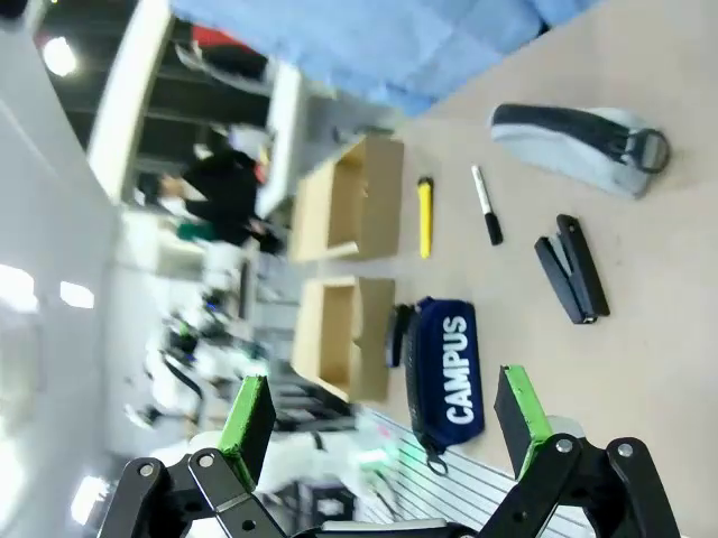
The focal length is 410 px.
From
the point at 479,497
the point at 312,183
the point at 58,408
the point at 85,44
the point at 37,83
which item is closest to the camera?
the point at 479,497

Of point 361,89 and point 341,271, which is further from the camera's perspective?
point 341,271

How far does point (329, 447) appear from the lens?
973mm

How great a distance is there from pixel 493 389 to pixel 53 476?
3758 mm

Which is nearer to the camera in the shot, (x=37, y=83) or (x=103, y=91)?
(x=37, y=83)

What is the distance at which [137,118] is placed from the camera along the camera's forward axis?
15.123ft

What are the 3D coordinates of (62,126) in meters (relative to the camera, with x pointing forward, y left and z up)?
(2.616, 2.481, 1.267)

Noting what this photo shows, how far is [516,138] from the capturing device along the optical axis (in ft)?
1.427

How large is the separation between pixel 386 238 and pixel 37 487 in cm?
331.7

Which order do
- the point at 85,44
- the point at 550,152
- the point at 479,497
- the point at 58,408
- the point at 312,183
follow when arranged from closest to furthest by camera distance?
the point at 550,152, the point at 479,497, the point at 312,183, the point at 58,408, the point at 85,44

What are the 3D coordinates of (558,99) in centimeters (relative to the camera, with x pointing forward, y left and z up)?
(45.4, -25.9, 23.2)

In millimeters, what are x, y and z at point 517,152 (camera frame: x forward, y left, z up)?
(487, -206, 161)

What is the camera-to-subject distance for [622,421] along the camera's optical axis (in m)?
0.332

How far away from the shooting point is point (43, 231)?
2.582m

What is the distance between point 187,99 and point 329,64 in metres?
5.344

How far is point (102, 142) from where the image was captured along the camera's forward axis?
449.3cm

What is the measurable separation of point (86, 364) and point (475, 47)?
4926mm

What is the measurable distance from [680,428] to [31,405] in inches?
140.97

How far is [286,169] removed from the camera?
74.69 inches

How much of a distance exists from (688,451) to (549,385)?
194mm

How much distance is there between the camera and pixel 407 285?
29.87 inches

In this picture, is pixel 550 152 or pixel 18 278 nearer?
pixel 550 152

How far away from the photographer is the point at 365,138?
31.60 inches
